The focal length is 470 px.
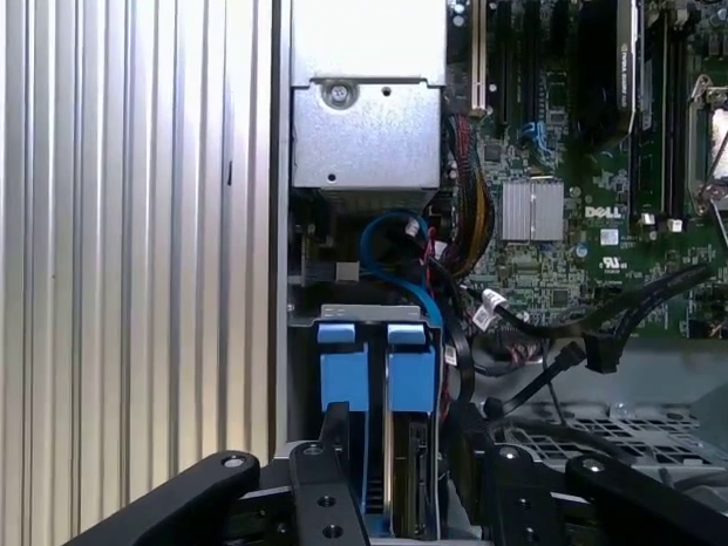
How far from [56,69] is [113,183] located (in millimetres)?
101

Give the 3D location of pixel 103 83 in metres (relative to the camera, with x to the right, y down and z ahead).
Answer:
(-0.206, -0.150, 0.363)

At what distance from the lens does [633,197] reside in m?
0.333

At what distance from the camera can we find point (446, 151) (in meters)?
0.294

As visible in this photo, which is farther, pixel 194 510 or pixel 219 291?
pixel 219 291

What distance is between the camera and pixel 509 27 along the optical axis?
33.4cm

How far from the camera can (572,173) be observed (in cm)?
33.7

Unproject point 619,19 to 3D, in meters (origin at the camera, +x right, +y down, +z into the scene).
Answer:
(0.148, -0.147, 0.266)

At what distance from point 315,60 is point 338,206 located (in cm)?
7.4

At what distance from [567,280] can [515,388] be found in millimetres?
89

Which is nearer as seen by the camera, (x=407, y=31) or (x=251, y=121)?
(x=407, y=31)

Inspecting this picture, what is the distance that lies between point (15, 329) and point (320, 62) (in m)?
0.337

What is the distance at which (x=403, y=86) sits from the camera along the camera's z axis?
0.196 meters

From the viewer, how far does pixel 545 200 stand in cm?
33.0

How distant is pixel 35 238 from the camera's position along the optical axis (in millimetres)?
364

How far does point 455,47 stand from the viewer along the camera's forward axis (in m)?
0.334

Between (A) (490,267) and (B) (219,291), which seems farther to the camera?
(B) (219,291)
